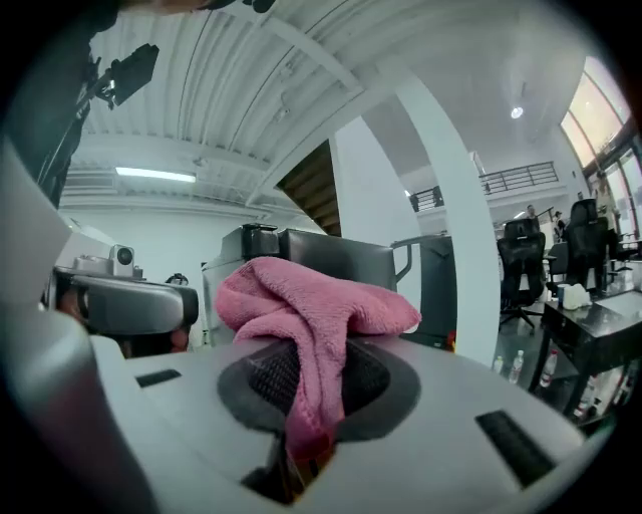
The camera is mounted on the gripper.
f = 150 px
### Looking at this photo, what's the depth of pixel (254, 118), in metres? Digits only.
1.35

### Estimate the distance that separates pixel (213, 181) and pixel (448, 295). [metres] Digits only.
3.67

### distance pixel (254, 118) and pixel (363, 155)
[metres] Digits only.
1.54

### Depth estimate for pixel (448, 295), please. [metres] Digits only.
0.92

### For this photo, is pixel (213, 181) or pixel (215, 246) closer to the camera?
pixel (213, 181)

### What's farther from the viewpoint: pixel (319, 141) or pixel (291, 179)?
pixel (291, 179)

